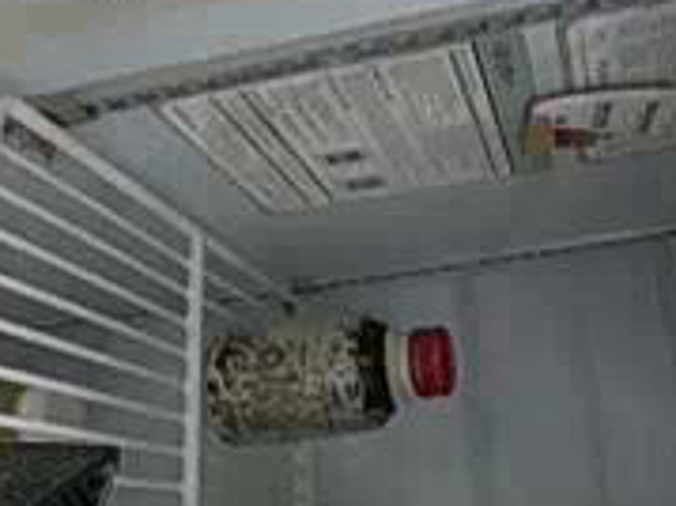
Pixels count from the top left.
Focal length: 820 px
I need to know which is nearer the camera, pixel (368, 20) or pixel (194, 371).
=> pixel (368, 20)
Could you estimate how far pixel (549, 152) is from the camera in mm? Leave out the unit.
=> 414
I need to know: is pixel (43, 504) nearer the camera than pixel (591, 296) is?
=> yes
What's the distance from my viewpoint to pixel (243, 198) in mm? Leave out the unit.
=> 458
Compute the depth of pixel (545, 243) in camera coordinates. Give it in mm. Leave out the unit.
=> 537
